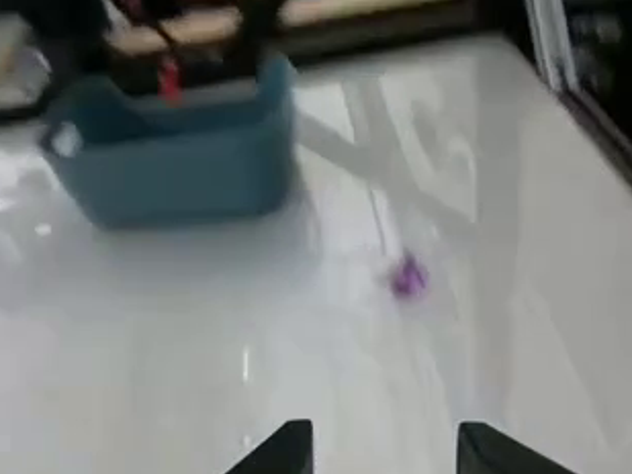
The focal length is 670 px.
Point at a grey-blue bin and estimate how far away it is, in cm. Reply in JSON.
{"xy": [160, 164], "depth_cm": 37.8}
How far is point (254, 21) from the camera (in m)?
0.53
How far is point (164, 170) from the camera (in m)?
0.38
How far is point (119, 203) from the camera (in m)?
0.40
